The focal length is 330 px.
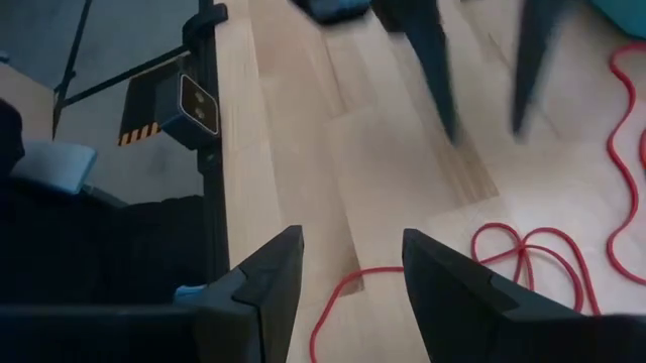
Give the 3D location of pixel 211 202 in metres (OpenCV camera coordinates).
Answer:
(-0.091, 0.014, 0.265)

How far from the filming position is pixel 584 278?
16.7 cm

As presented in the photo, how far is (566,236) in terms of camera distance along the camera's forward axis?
0.18m

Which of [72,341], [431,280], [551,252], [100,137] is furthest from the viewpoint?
[100,137]

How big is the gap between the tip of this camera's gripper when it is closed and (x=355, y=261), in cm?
10.4

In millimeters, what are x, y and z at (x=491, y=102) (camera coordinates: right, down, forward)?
(115, -56, 222)

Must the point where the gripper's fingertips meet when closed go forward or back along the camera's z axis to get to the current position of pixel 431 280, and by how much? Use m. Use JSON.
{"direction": "back", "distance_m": 0.026}

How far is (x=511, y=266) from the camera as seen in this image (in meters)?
0.18

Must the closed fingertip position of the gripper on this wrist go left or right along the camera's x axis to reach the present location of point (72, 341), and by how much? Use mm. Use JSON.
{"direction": "left", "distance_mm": 38}

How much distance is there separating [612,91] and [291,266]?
0.23 m

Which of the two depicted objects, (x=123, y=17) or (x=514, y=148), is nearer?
(x=514, y=148)

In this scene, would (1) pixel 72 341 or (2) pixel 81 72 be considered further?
(2) pixel 81 72

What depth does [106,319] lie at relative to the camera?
3.4 cm

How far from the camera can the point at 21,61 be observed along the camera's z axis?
241.5 centimetres

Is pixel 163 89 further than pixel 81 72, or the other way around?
pixel 81 72

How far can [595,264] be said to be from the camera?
6.60 inches

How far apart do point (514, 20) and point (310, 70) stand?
16.3 centimetres

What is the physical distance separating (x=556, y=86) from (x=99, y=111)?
214.4 centimetres

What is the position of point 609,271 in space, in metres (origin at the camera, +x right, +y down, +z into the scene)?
(0.145, 0.044, 0.165)

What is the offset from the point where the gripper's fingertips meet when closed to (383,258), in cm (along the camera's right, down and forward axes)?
(2.7, 2.8, 9.5)

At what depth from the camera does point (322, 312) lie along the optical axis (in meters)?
0.20

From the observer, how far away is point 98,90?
1897mm

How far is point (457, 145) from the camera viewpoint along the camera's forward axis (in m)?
0.22

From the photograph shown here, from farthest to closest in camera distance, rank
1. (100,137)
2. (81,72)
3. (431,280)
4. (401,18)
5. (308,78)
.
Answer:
1. (81,72)
2. (100,137)
3. (308,78)
4. (401,18)
5. (431,280)

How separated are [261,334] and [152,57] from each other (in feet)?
7.11

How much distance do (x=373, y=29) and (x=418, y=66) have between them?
0.198ft

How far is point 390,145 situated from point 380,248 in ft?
0.24
